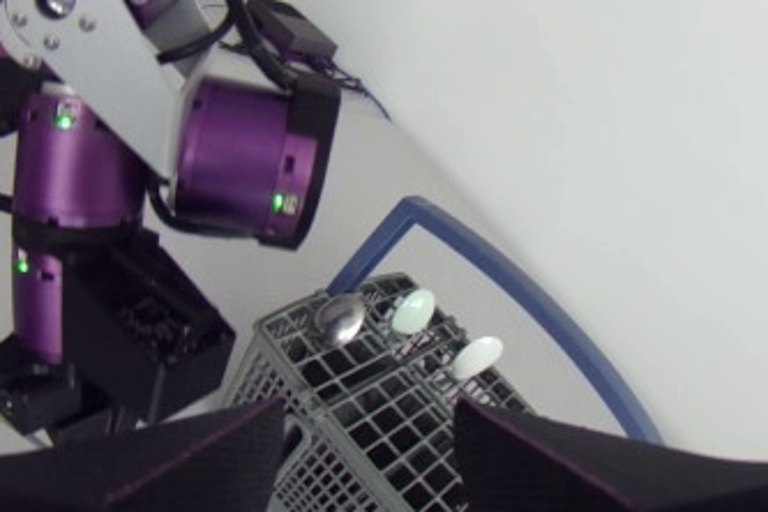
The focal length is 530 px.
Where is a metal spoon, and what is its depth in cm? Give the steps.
Pixel: (342, 312)
Edge pixels: (321, 339), (361, 298)
Span in pixels = sqrt((361 - 321)^2 + (339 - 298)^2) = 57 px
Real span: about 3.2 cm
Depth = focal length * real span / span in pixels = 530 * 3.2 / 57 = 29.8 cm
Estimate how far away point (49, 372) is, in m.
0.177
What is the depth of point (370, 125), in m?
0.915
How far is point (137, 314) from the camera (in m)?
0.164
